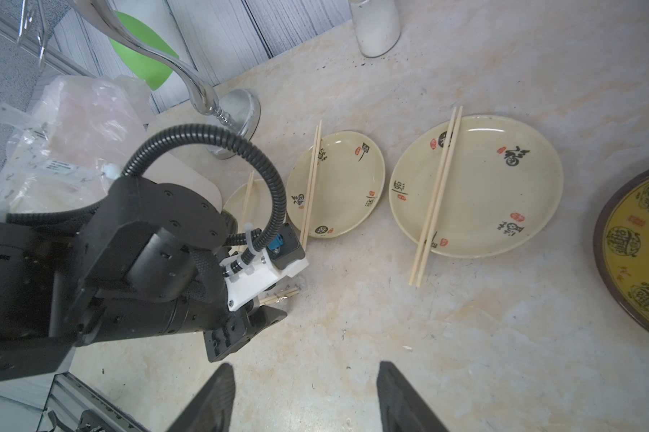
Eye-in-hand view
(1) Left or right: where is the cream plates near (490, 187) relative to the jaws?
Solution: right
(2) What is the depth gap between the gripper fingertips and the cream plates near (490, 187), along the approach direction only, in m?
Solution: 0.182
